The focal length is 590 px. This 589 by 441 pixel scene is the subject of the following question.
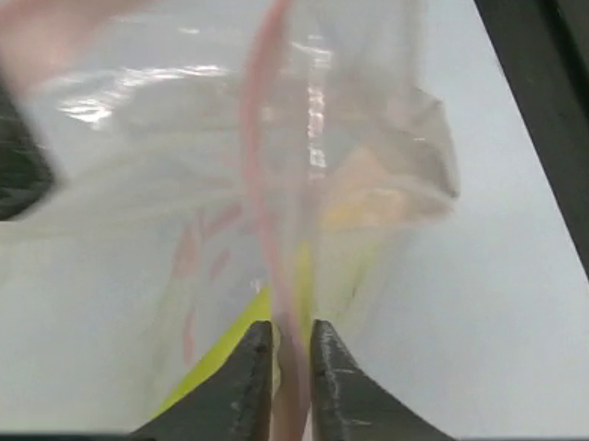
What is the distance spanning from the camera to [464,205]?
0.366 metres

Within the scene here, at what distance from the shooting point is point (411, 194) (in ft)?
1.242

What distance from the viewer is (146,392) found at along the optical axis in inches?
17.61

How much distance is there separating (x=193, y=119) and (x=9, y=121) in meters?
0.359

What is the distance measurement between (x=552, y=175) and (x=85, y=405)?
0.385 metres

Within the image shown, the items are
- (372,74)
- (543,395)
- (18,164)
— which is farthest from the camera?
(372,74)

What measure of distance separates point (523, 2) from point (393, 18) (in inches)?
3.15

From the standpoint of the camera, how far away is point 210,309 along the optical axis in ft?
1.428

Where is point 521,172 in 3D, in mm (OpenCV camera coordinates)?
(139, -29, 355)

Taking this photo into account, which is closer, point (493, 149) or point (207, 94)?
point (493, 149)

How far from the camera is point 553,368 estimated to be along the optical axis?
1.117 ft

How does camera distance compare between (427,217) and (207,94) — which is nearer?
(427,217)

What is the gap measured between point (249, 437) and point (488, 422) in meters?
0.311

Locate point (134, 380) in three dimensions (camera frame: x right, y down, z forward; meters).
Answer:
(-0.126, 0.125, 0.450)

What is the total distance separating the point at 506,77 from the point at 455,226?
3.79 inches

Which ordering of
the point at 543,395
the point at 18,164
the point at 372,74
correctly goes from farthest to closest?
the point at 372,74 > the point at 543,395 > the point at 18,164

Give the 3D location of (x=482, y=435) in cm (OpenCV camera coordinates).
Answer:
(11.8, 13.4, 35.1)

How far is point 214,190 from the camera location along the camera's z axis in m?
0.440

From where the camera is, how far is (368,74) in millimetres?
398

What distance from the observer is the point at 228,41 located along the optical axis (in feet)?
1.445

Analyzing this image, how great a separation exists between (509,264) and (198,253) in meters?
0.222

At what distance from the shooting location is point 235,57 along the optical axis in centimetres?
44.0
